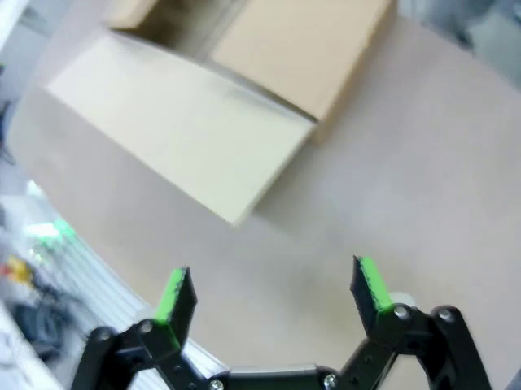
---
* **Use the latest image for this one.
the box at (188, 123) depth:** 29.0 centimeters
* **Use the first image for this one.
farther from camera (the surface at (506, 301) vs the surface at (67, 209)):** The surface at (67, 209)
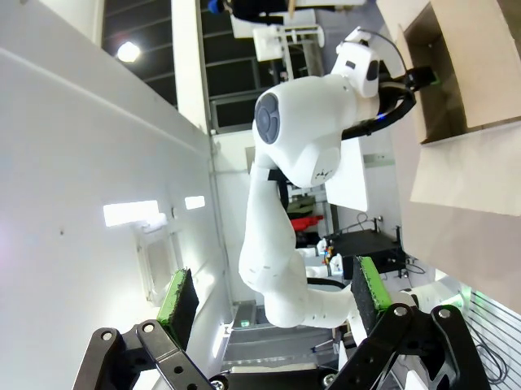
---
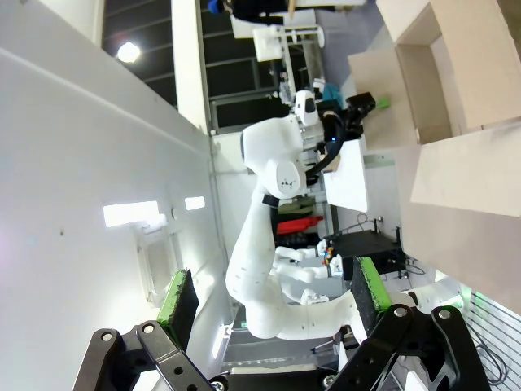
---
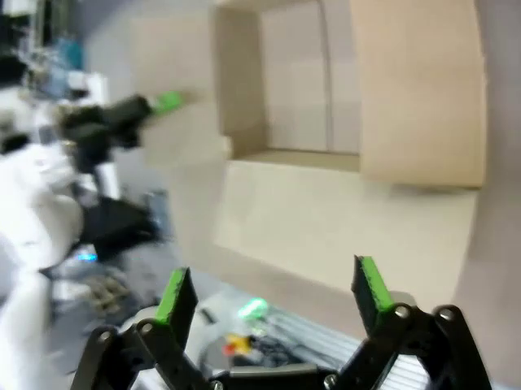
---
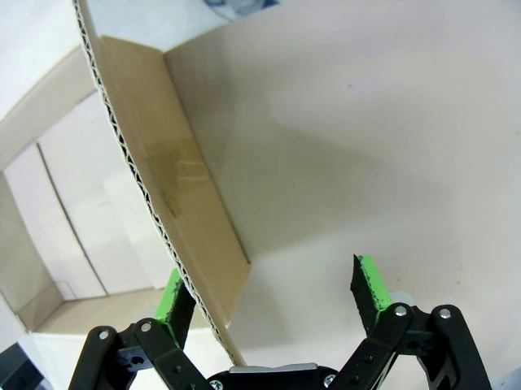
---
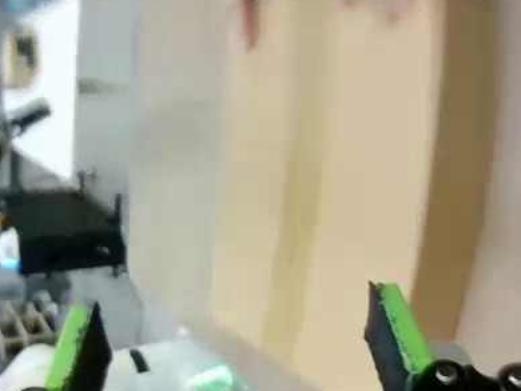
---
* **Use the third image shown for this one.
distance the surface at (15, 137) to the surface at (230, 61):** 337.5 centimeters
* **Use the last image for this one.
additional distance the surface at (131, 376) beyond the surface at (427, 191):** 41.3 centimeters
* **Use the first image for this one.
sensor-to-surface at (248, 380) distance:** 7.3 centimeters
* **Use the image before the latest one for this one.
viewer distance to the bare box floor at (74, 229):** 33.4 centimeters
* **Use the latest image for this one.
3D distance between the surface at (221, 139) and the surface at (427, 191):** 39.2 centimeters
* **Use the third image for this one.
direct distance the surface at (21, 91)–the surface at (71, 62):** 47.7 centimeters
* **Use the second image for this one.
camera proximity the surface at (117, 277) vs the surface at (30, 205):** The surface at (30, 205)
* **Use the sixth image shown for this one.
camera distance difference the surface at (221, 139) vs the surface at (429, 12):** 35.5 centimeters
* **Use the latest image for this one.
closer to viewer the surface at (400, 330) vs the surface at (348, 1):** The surface at (400, 330)
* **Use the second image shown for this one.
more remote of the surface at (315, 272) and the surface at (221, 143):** The surface at (221, 143)
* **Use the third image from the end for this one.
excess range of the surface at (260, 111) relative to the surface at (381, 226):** 18.5 centimeters
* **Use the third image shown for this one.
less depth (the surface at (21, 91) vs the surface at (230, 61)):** The surface at (21, 91)
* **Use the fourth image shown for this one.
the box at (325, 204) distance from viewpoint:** 34.1 centimeters
